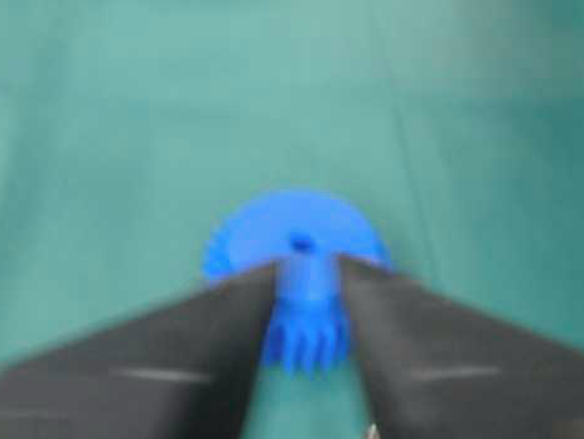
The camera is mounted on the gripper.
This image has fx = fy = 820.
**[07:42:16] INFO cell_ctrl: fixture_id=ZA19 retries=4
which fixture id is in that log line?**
ZA19

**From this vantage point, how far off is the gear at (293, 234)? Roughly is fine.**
39 centimeters

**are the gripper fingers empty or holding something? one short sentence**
They look to be holding a small blue toothed part.

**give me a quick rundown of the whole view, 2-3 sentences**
Two dark gripper fingers reach in from the bottom, with a small blue toothed part between their tips. Just beyond it is a larger round blue gear with a hole in the middle. The background is a plain green surface with faint lines, and the image is quite blurry.

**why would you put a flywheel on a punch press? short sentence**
It stores energy between strokes and releases it during the punch.

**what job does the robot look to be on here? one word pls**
Assembly

